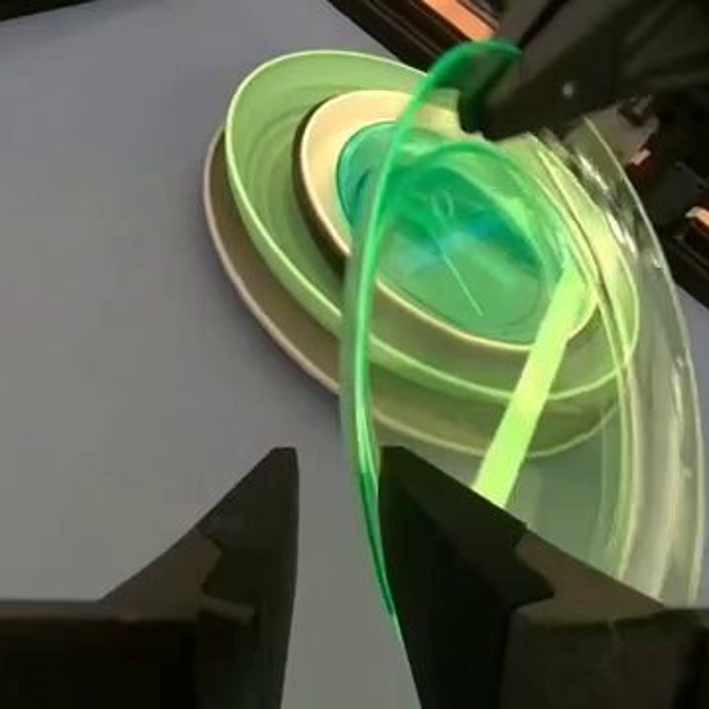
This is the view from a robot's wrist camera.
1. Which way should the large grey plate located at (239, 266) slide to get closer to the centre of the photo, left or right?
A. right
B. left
A
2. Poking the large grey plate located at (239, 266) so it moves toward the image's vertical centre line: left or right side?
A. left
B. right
A
